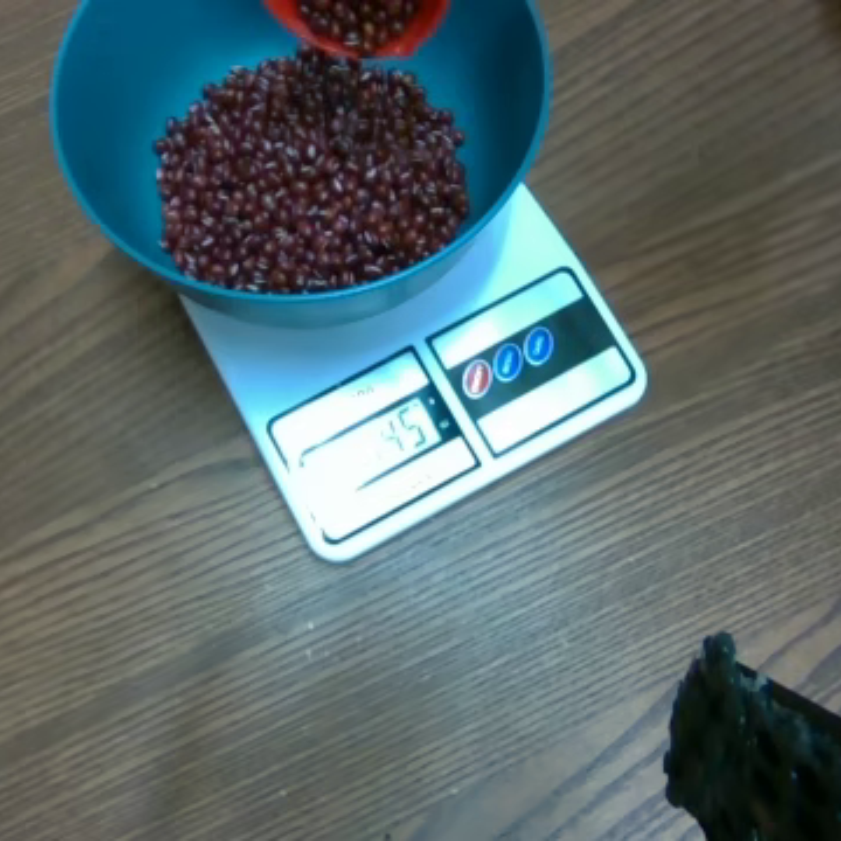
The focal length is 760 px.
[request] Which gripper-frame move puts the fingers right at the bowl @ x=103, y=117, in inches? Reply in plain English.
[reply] From the current fingertip position, the bowl @ x=103, y=117 is reached by moving 3.2 inches to the left, 2.0 inches up and 9.1 inches forward.
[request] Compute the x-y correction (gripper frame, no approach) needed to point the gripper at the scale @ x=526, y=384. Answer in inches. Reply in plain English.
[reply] To center the scale @ x=526, y=384 on the tool axis, the gripper moves 3.2 inches to the right and 1.9 inches down.
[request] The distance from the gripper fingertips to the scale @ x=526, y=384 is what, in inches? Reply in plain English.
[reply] From the end effector fingertips to the scale @ x=526, y=384 it is 9.0 inches.
